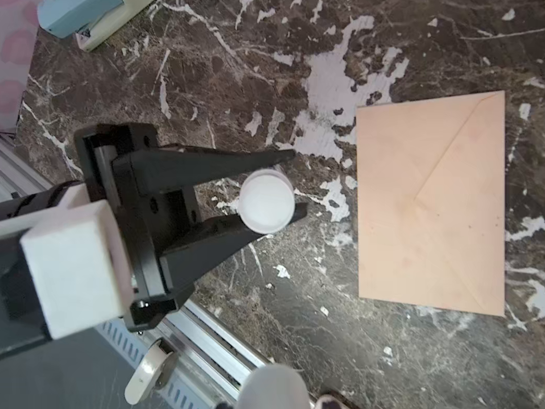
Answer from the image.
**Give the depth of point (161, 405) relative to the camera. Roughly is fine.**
Point (161, 405) sits about 447 mm away.

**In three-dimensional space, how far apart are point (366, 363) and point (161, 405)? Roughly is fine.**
Roughly 272 mm in a straight line.

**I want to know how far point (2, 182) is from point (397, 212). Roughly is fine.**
Roughly 627 mm.

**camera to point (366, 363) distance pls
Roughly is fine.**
I'd estimate 327 mm.

